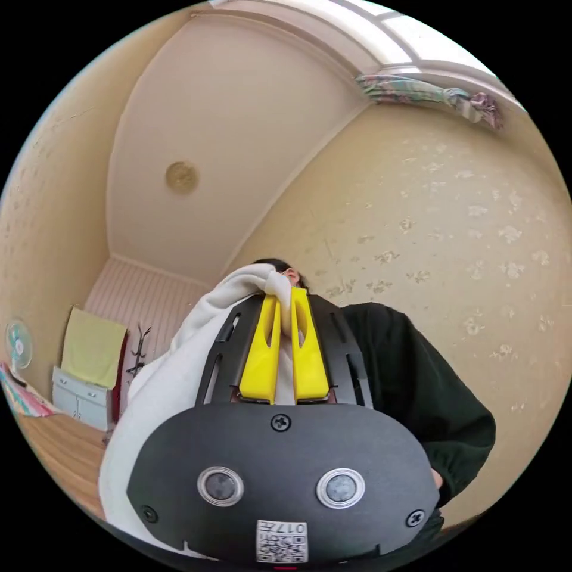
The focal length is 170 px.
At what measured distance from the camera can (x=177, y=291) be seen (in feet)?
11.479

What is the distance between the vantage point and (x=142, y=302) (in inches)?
108.93

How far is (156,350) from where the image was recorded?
2582 millimetres

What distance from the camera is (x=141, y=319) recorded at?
2617mm

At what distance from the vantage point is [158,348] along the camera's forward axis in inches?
103.64

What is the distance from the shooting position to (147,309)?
110.36 inches

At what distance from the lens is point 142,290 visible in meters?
2.869

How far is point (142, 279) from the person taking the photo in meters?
2.961
